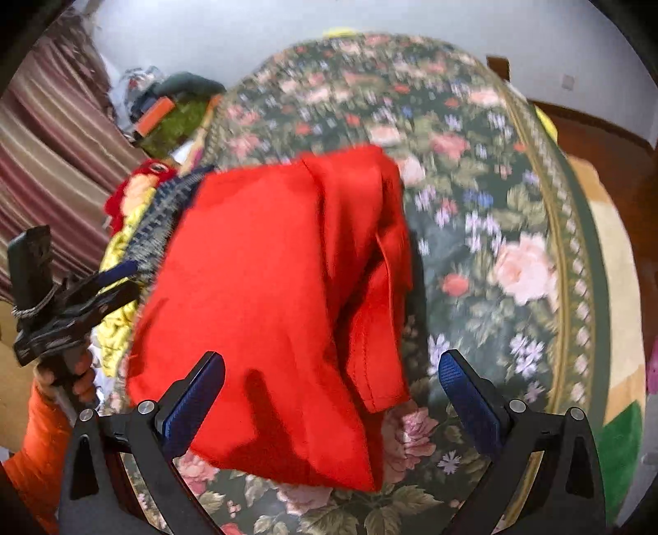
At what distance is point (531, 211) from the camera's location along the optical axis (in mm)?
157

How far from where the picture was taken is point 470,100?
9.89 inches

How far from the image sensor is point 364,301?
145 mm

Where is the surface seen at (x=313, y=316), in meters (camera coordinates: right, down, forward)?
(-0.009, 0.020, 0.130)

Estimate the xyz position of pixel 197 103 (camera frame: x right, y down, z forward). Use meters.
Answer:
(-0.931, -1.208, 1.263)

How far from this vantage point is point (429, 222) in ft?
0.632

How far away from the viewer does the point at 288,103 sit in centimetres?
36.7

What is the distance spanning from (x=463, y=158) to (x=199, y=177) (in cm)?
49.6

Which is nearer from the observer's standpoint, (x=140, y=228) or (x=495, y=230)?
(x=495, y=230)

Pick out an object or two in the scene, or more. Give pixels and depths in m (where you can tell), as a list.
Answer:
- striped curtain (49, 157)
- orange sleeve (37, 453)
- red garment (280, 296)
- bed (514, 198): 0.169 m

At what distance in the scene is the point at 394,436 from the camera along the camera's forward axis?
136 mm

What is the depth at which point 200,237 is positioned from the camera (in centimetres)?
21.7

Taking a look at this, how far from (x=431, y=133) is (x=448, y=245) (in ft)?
0.542

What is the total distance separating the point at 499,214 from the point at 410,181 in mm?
87

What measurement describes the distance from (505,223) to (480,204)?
0.028 meters

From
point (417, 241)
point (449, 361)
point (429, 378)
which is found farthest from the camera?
point (417, 241)

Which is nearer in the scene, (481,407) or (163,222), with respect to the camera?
(481,407)

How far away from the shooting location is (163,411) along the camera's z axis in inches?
2.46
